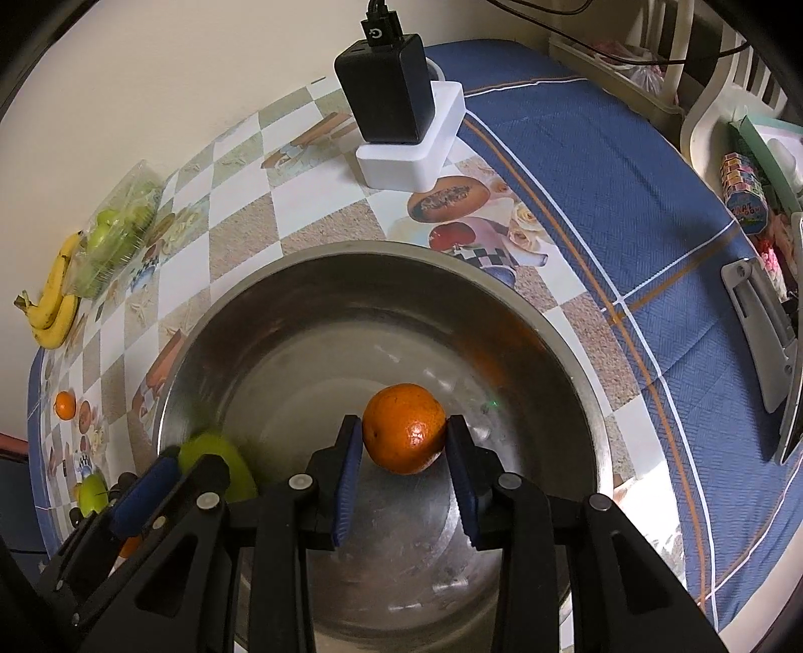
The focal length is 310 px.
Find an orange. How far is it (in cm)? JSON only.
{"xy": [402, 418], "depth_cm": 11.0}
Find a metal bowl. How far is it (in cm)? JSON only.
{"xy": [296, 347], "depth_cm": 16.5}
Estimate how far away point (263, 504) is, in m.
0.066
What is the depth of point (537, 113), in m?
0.189
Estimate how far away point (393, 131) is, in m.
0.151
